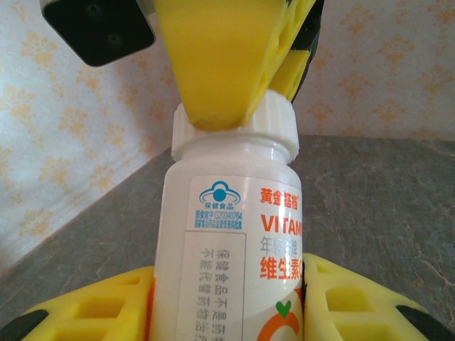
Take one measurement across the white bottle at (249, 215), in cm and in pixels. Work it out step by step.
True size ≈ 3.9 cm
Endpoints: (161, 215), (301, 215)
Apparent size = 301 - 161 = 140 px
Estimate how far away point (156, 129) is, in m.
0.700
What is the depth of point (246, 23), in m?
0.065
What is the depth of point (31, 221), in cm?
46.6
